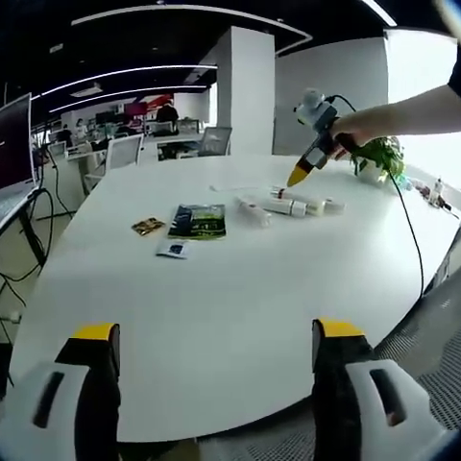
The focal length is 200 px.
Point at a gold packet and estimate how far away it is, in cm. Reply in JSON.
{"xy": [148, 227], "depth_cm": 43.6}
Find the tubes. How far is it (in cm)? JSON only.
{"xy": [290, 205], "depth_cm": 47.6}
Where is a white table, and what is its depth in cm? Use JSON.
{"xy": [223, 288], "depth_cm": 28.4}
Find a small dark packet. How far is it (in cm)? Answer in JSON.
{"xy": [173, 250], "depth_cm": 36.2}
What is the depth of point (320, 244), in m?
0.372
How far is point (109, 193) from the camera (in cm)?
64.8
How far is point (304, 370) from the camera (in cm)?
16.8
